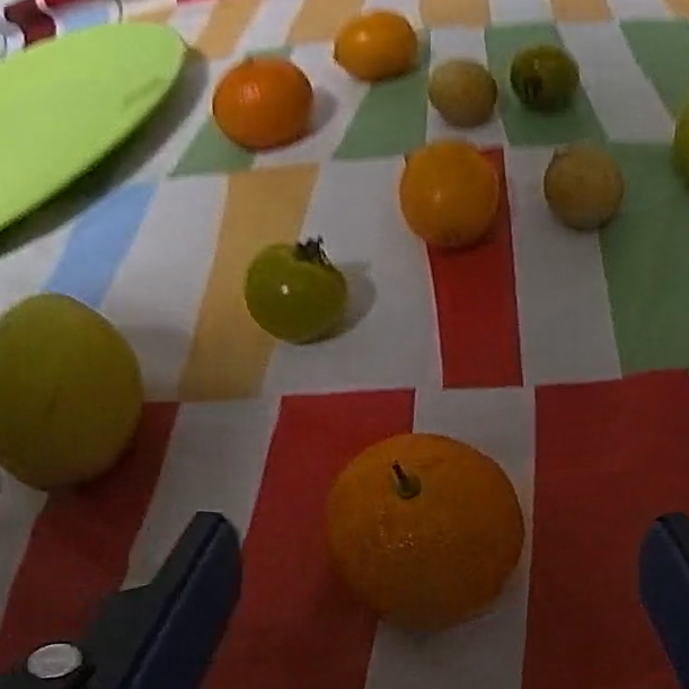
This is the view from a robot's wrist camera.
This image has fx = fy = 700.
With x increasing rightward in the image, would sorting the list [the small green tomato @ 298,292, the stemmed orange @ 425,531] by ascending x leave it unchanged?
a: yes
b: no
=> a
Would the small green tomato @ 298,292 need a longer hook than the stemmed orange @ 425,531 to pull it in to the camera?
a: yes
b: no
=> a
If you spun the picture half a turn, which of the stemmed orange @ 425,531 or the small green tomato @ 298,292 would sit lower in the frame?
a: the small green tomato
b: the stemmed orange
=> a
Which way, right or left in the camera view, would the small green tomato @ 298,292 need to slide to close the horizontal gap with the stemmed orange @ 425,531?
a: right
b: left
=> a
